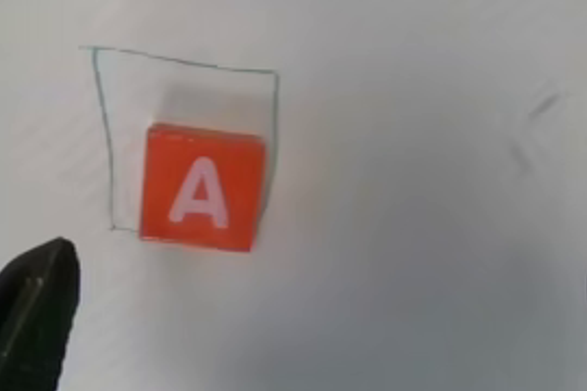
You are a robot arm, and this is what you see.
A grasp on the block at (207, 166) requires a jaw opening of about 3.1 centimetres.
